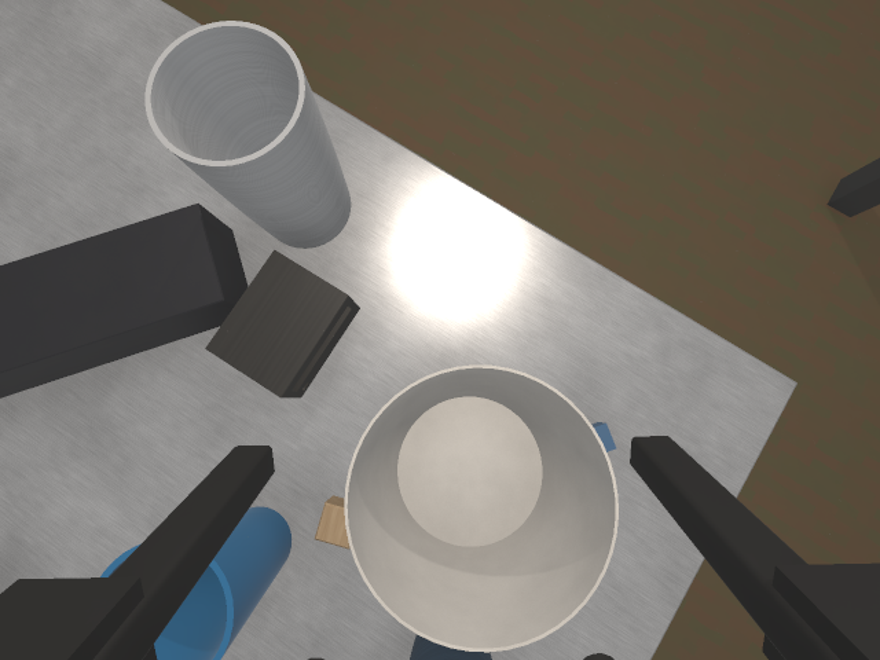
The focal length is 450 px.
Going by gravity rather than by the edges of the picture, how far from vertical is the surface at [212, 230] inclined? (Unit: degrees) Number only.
0
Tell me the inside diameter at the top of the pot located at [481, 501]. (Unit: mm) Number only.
128
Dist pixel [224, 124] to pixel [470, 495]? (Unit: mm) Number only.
285
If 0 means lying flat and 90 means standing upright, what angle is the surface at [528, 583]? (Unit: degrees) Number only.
82
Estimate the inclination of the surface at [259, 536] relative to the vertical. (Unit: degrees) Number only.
5
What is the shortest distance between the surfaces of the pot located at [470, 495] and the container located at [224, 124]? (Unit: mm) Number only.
126
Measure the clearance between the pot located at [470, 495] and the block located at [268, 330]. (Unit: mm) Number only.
67
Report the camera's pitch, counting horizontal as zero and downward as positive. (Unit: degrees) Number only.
81
